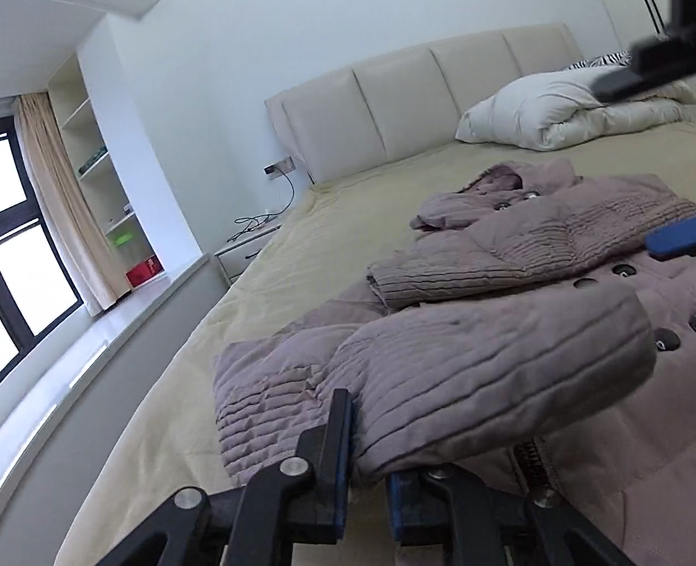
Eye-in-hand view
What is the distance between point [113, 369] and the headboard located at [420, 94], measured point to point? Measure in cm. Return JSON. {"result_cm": 197.2}
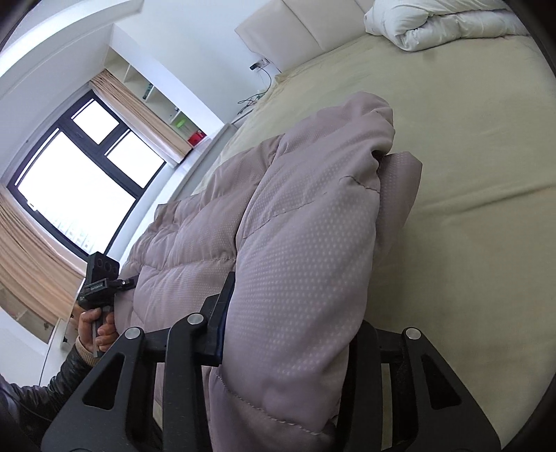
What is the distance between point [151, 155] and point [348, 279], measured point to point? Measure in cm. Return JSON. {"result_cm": 348.6}
